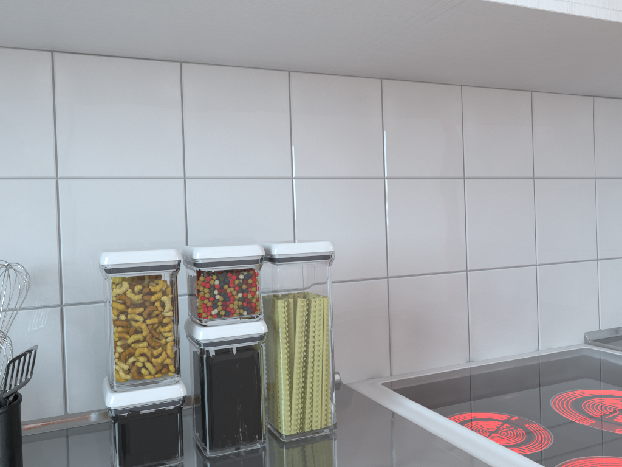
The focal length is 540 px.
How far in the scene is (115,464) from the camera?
0.62 m

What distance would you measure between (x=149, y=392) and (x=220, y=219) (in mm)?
329

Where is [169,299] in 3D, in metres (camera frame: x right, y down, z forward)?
(-0.15, 0.09, 0.64)

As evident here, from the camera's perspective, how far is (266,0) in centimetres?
63

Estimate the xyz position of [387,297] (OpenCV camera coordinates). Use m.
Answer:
(0.17, 0.13, 1.01)

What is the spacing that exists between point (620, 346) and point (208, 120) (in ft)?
3.17

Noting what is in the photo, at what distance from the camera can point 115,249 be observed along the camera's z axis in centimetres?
68

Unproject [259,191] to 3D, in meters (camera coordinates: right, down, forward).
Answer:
(-0.06, -0.06, 0.91)

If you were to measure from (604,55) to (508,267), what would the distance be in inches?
17.3

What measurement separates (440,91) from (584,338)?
0.65m

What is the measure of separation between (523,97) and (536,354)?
0.53m

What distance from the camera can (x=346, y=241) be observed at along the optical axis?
973mm

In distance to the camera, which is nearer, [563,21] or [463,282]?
[563,21]

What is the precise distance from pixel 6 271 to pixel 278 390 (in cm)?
42

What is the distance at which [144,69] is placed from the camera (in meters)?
0.84

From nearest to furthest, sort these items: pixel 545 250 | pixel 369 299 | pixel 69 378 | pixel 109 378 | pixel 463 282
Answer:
pixel 109 378 → pixel 69 378 → pixel 369 299 → pixel 463 282 → pixel 545 250

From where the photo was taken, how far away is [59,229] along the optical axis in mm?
790

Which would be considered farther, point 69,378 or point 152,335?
point 69,378

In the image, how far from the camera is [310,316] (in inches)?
28.1

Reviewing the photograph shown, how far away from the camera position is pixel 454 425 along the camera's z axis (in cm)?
74

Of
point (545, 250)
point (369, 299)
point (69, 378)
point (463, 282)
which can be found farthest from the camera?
point (545, 250)

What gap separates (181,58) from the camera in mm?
841
